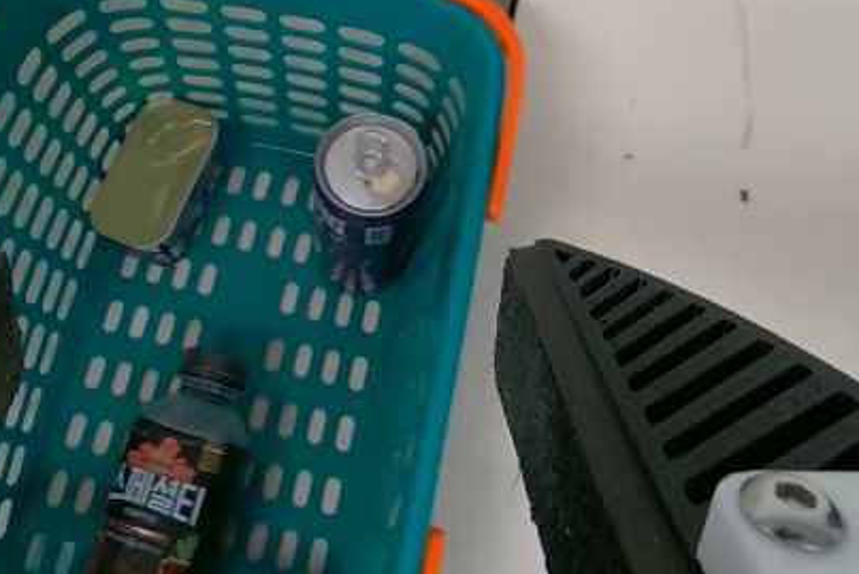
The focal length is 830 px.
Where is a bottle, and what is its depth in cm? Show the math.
Pixel: (165, 515)
Edges: (112, 490), (223, 528)
Apparent size = √((223 - 112)² + (528 - 490)²) = 117 px
Physical size ≈ 6.2 cm
Depth = focal length × physical size / apparent size = 830 × 6.2 / 117 = 44.0 cm
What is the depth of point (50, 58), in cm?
44.9
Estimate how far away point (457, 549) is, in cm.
35.7
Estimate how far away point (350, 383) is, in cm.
51.7
